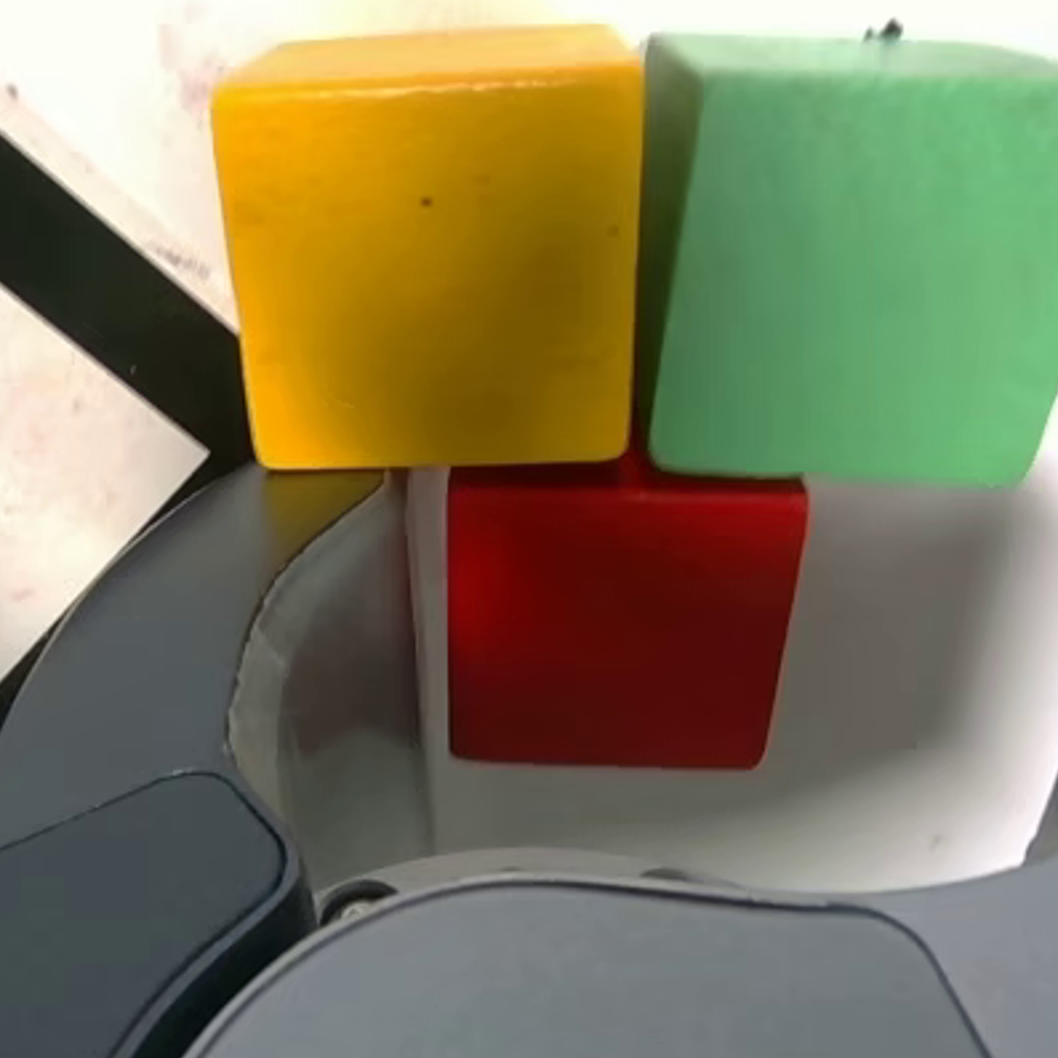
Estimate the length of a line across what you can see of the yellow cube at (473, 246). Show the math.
Real size: about 3.8 cm
Opposite edges: (231, 253), (636, 242)
Apparent size = sqrt((636 - 231)^2 + (253 - 242)^2) = 405 px
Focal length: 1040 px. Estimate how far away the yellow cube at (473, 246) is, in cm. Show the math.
Depth = focal length * real size / apparent size = 1040 * 3.8 / 405 = 9.8 cm
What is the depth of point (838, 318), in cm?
9.8
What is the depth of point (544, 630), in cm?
11.5
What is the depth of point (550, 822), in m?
0.190
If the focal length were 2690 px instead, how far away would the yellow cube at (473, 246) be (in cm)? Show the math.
Depth = focal length * real size / apparent size = 2690 * 3.8 / 405 = 25.2 cm
